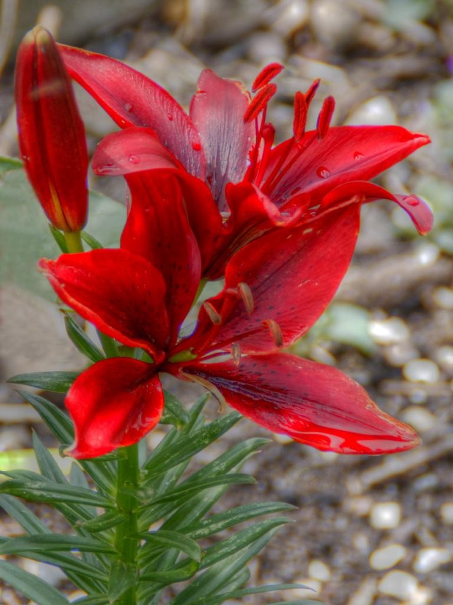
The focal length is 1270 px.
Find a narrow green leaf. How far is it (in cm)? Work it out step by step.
Pixel: (199, 487)
Endpoints: (140, 507), (252, 477)
Apparent size = √((252 - 140)² + (507 - 477)²) = 116 px
Real size ≈ 4.4 cm
Distance = focal length · real size / apparent size = 1270 · 4.4 / 116 = 48.2 cm
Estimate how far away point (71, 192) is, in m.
0.424
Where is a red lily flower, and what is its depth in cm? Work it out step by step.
Pixel: (218, 335)
Endpoints: (55, 290), (411, 429)
Apparent size = √((411 - 55)² + (429 - 290)²) = 382 px
Real size ≈ 13.4 cm
Distance = focal length · real size / apparent size = 1270 · 13.4 / 382 = 44.5 cm
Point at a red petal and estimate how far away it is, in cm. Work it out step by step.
Pixel: (307, 404)
Endpoints: (189, 366), (417, 444)
Apparent size = √((417 - 189)² + (444 - 366)²) = 241 px
Real size ≈ 8.5 cm
Distance = focal length · real size / apparent size = 1270 · 8.5 / 241 = 44.8 cm
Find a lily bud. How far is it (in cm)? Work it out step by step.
Pixel: (51, 131)
Endpoints: (33, 29), (69, 229)
Apparent size = √((69 - 33)² + (229 - 29)²) = 203 px
Real size ≈ 6.5 cm
Distance = focal length · real size / apparent size = 1270 · 6.5 / 203 = 40.7 cm
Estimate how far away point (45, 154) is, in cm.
41.5
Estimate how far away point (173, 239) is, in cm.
44.6
